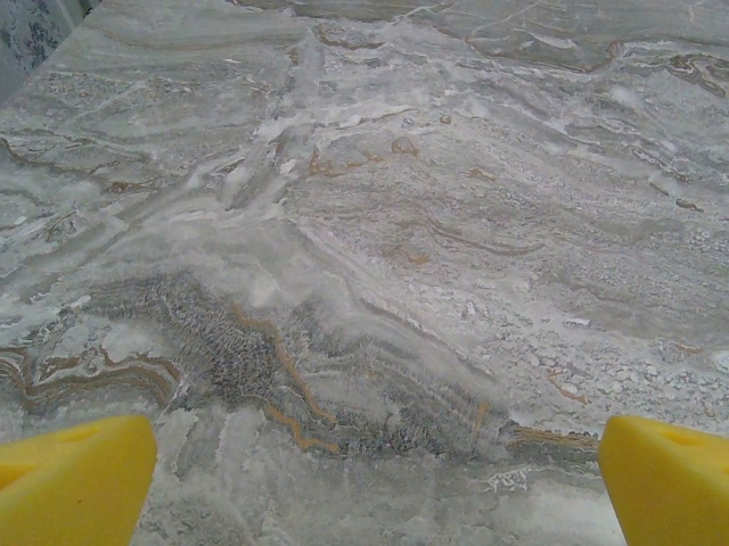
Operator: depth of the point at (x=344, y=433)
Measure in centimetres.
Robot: 14.8 cm.
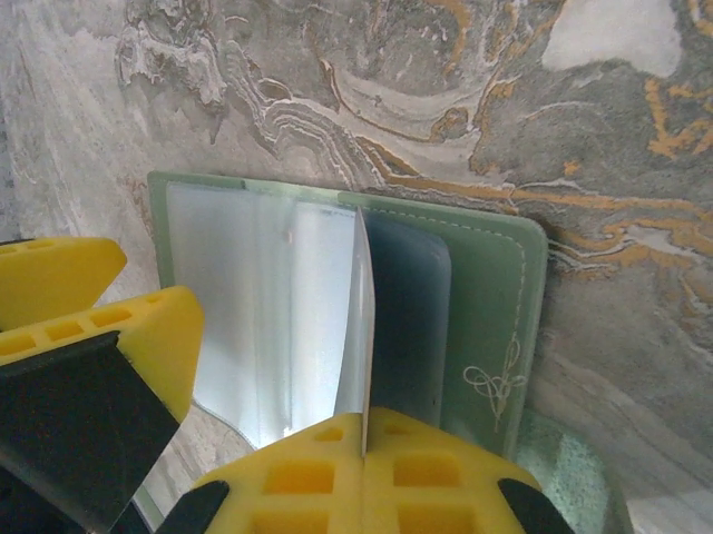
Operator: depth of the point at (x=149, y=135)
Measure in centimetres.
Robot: 20.2 cm.
